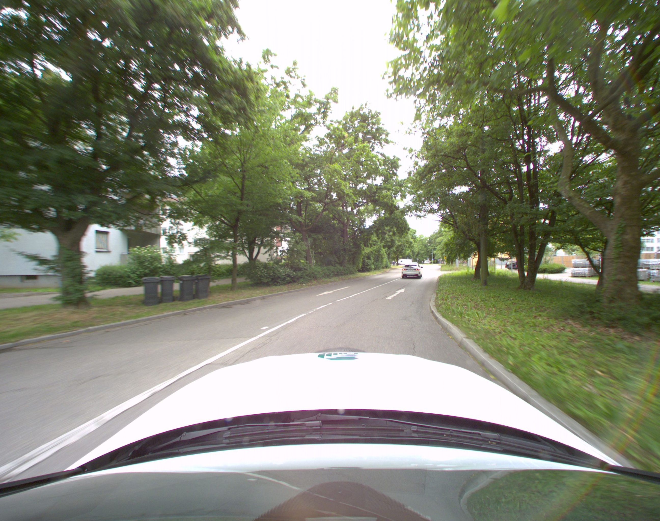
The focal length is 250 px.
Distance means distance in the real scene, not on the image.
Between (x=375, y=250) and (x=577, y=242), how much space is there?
26169 mm

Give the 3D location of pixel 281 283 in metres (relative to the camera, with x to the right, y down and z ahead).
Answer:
(-3.11, 1.41, 14.53)

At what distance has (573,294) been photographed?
5.61 meters

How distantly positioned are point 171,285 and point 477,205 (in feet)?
48.8

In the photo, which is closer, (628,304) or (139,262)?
(628,304)

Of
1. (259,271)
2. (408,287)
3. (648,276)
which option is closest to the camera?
(259,271)

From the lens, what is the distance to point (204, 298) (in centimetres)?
942

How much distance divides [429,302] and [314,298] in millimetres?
4656

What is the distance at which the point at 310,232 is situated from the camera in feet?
63.2

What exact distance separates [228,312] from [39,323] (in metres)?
4.05

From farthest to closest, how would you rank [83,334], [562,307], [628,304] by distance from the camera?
[562,307]
[83,334]
[628,304]

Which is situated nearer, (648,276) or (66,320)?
(66,320)

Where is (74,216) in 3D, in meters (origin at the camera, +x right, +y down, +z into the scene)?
(-7.15, -1.16, 6.80)

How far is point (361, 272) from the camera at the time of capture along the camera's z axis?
96.1 feet

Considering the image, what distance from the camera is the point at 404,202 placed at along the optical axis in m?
19.0

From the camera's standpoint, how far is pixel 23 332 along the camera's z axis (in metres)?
5.11

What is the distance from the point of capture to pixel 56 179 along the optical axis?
5668mm

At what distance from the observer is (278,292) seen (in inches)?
481

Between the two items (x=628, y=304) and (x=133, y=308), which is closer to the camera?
(x=628, y=304)

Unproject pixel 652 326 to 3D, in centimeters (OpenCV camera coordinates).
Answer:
(591, 124, 459)

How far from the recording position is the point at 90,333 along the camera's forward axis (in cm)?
558

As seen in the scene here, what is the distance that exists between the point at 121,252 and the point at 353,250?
63.8 ft

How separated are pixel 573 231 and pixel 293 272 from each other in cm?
1278
